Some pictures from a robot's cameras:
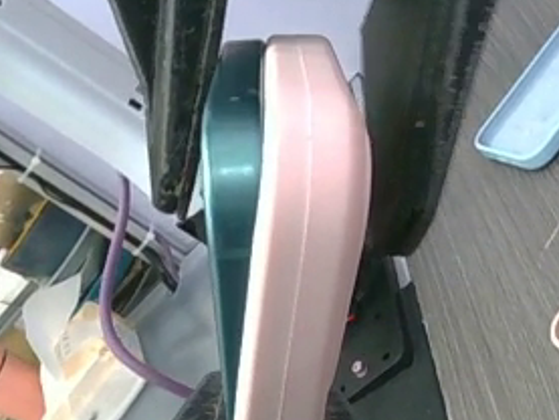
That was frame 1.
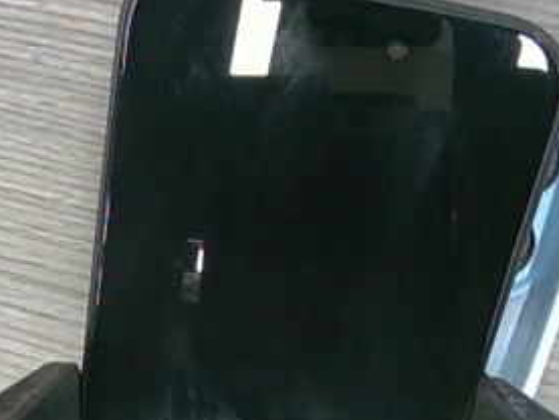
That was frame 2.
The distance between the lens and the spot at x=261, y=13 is 12.7 centimeters.
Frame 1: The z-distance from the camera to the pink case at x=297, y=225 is 9.0 centimeters.
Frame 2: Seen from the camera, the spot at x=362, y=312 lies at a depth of 13.8 centimeters.
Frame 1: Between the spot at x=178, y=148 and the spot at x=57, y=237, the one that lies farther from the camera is the spot at x=57, y=237.
